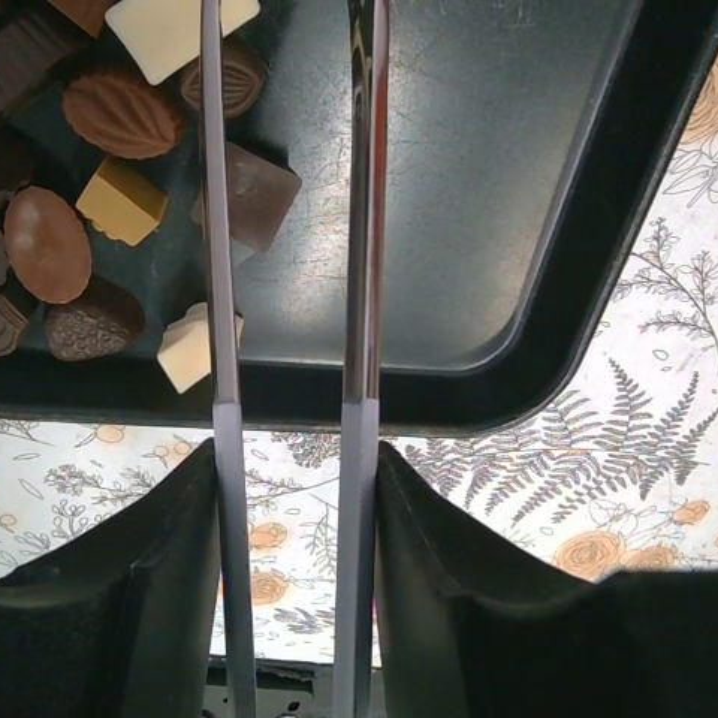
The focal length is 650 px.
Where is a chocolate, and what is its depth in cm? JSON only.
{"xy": [47, 240], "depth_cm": 19.6}
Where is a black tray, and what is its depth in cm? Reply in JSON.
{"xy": [545, 86], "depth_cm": 20.3}
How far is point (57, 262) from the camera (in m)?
0.200
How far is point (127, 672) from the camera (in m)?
0.064
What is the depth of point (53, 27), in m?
0.164
